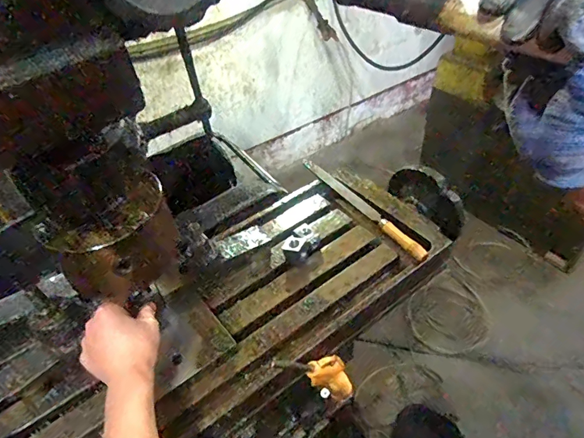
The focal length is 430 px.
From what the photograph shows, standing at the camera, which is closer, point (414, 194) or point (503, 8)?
point (503, 8)

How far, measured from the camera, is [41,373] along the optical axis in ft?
1.68

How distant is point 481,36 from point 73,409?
55.5 centimetres

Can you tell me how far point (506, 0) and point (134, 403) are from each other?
0.41 metres

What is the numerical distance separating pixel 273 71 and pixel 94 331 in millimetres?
1587

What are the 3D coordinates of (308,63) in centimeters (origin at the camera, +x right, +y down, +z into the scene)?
(7.3, -70.0, 190.7)

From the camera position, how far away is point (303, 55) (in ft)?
6.12

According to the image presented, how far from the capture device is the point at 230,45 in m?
1.67

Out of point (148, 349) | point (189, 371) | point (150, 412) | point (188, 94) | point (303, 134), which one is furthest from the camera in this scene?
point (303, 134)

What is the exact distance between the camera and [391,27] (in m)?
2.02

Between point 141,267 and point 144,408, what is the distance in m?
0.19

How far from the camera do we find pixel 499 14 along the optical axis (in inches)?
9.81

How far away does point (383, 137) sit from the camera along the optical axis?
7.916 feet

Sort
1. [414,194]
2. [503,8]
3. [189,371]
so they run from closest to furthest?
[503,8]
[189,371]
[414,194]

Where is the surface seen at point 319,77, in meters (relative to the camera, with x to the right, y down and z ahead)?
(0.128, -0.662, 1.984)

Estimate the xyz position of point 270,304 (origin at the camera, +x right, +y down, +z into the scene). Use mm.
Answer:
(-28, 111, 560)

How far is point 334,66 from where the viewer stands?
199.8 cm

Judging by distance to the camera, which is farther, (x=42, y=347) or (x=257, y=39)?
(x=257, y=39)

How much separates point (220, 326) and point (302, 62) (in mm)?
1603

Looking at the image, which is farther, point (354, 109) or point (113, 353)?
point (354, 109)

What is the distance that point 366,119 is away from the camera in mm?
2336

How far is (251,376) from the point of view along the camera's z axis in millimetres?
505

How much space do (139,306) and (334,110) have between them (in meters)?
1.82
